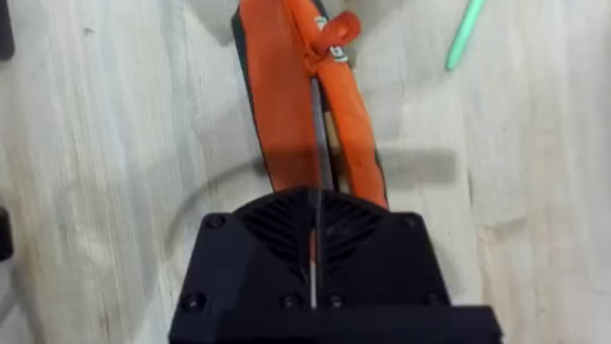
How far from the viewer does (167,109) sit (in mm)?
344

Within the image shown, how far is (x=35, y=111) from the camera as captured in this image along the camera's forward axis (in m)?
0.347

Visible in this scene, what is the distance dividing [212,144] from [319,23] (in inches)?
5.96

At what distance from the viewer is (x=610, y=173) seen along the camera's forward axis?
1.113ft

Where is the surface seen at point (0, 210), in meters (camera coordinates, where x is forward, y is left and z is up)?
(0.351, 0.268, -0.034)

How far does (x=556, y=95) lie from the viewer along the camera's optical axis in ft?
1.098

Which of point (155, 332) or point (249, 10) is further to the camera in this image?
point (155, 332)

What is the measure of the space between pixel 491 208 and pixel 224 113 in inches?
9.72

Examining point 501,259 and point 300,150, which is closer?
point 300,150

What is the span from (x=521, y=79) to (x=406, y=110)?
10.2 cm

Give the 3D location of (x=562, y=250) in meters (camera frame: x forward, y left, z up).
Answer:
(0.346, -0.226, -0.069)

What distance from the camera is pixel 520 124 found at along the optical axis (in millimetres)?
337

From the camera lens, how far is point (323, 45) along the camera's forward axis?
237 millimetres

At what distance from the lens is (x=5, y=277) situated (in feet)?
1.187

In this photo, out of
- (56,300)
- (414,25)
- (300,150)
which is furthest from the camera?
(56,300)

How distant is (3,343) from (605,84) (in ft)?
1.907

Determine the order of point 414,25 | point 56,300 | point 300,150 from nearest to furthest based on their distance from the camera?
point 300,150
point 414,25
point 56,300

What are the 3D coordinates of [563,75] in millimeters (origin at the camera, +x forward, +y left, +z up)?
(333, -221, 83)

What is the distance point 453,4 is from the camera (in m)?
0.330

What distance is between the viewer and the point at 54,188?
353 millimetres

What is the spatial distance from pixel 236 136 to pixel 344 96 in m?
0.129

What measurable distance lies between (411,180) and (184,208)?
201 mm
